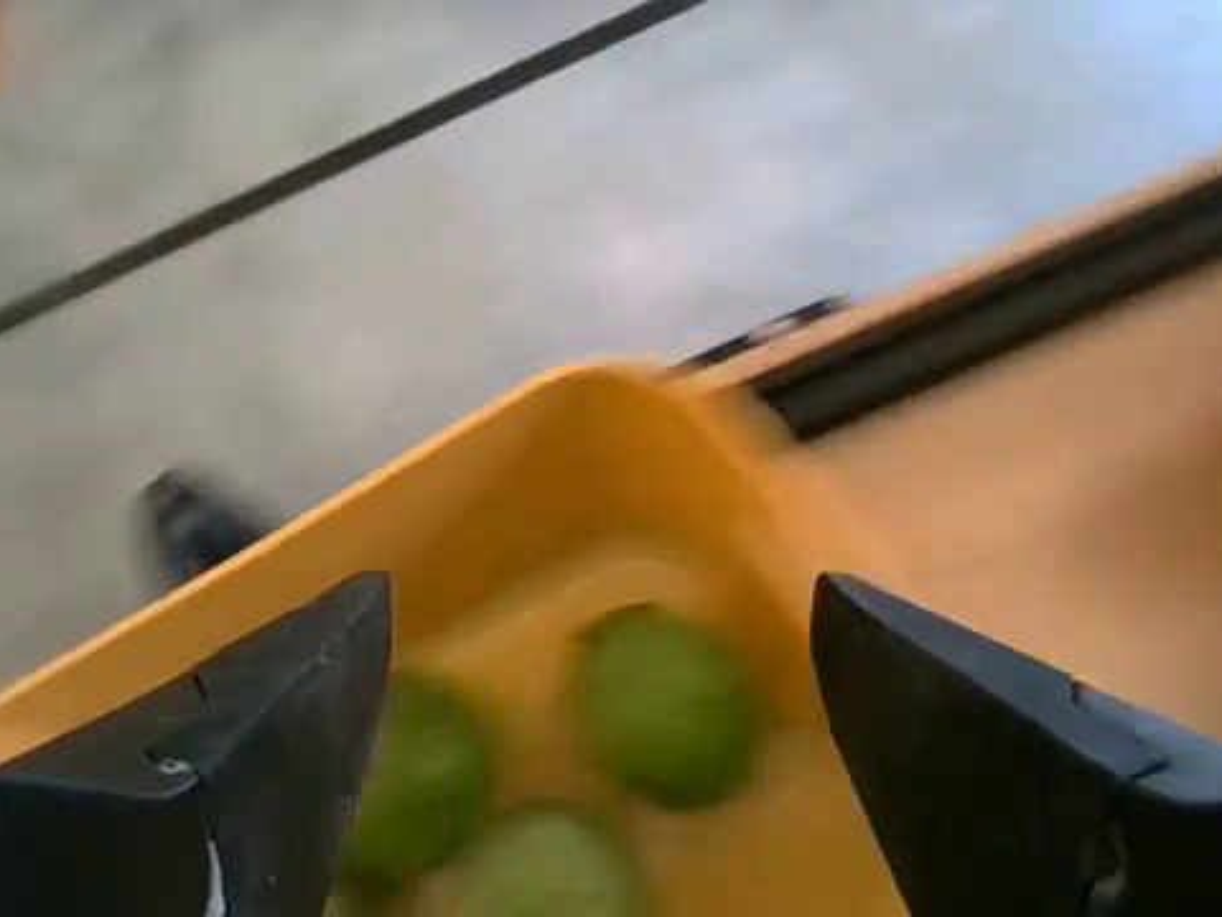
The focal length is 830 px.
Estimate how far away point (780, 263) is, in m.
1.113
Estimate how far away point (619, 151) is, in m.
1.269
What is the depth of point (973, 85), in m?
1.165
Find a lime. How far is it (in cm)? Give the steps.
Position in the image: (663, 699)
Endpoints: (633, 607), (699, 805)
Span in the image = √((699 − 633)² + (805 − 607)²) = 209 px
Actual span ≈ 4.9 cm
Depth = focal length × actual span ÷ span in the image = 830 × 4.9 ÷ 209 = 19.5 cm
